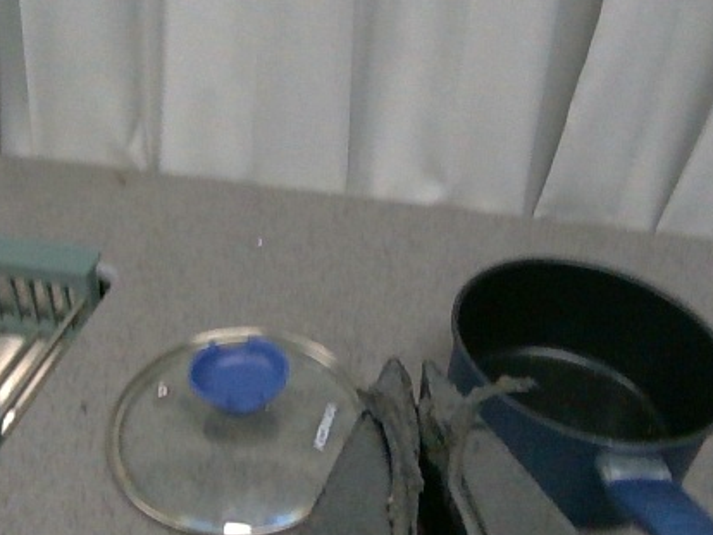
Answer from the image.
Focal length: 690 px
Input: checking depth order, the spot at pixel x=155, y=303 or the spot at pixel x=117, y=109 nearer the camera?
Output: spot at pixel x=155, y=303
Input: how far is it the spot at pixel x=155, y=303 to the spot at pixel x=376, y=463
(Unit: centimetres) Just the number.
Output: 51.3
Input: How far does the camera sit from the spot at pixel x=376, y=463, in centimetres? Just the number.
Output: 7.6
Input: At what distance from the camera does the spot at pixel x=689, y=372 appear, in centimetres? Just the number.
Output: 45.5
Input: Who is nearer to the camera, the spot at pixel x=638, y=88 or the spot at pixel x=200, y=363?
Output: spot at pixel x=200, y=363
Input: What's the camera depth reading for the spot at pixel x=124, y=518, in centimetres? Just the number.
Output: 39.4
